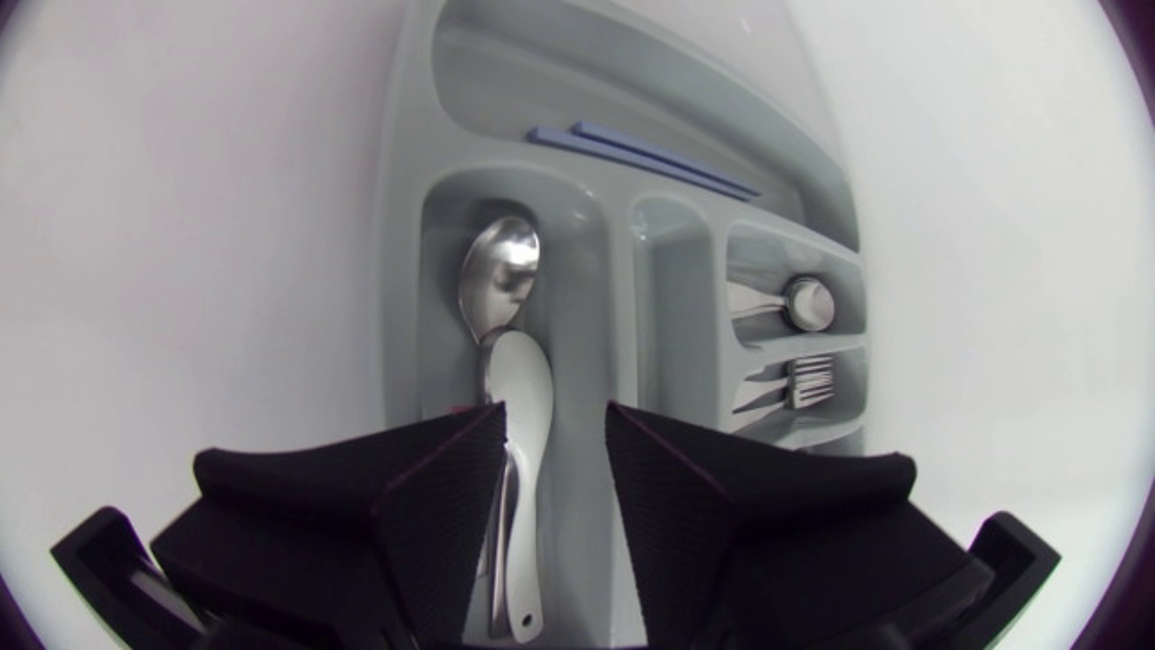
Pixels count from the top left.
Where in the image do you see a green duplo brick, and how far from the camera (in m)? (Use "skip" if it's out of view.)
skip
In the real world, how long is the metal spoon near (500, 269)? (Use "skip" if it's out of view.)
0.040 meters
Do you see a pale spoon anywhere?
Yes
